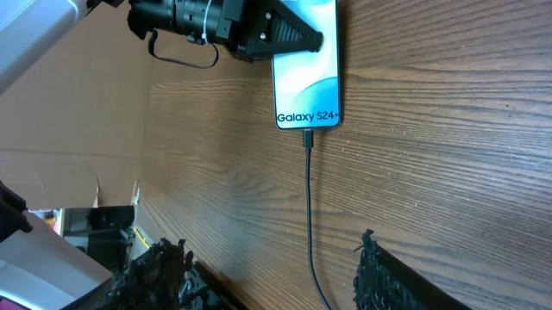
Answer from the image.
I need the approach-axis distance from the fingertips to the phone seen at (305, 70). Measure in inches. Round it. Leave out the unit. 10
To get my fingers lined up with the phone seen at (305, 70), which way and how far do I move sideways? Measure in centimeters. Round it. 3 to the right
